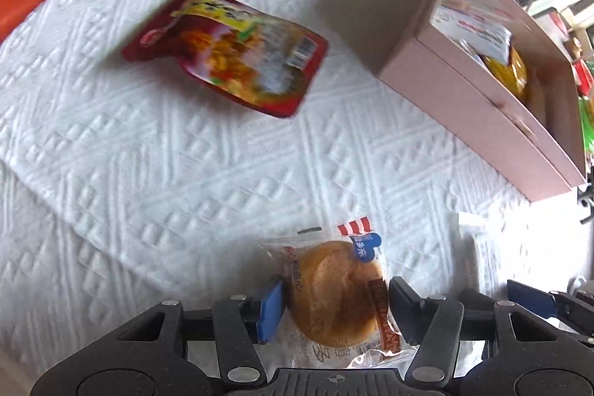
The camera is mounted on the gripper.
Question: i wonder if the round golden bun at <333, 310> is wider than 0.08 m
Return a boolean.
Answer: false

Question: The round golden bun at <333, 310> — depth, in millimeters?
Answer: The camera is 127 mm from the round golden bun at <333, 310>.

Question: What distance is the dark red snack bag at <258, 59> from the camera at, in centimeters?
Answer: Close to 18.0 cm.

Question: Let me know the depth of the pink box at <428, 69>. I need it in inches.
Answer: About 7.9 in from the camera.

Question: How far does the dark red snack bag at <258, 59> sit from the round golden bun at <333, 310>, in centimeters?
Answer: It's about 15.6 cm.

